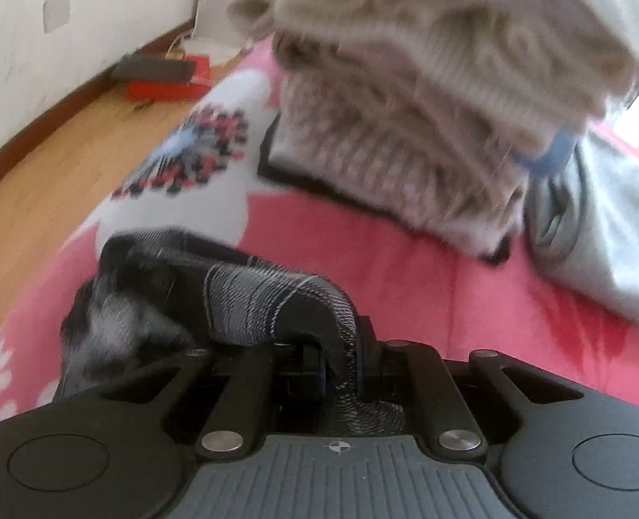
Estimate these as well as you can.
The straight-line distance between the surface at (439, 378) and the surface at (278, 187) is 21 cm.
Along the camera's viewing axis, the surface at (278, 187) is 27 cm out.
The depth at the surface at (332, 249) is 25 cm.
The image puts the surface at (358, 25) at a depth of 14 cm.
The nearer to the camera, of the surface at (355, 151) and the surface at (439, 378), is the surface at (439, 378).
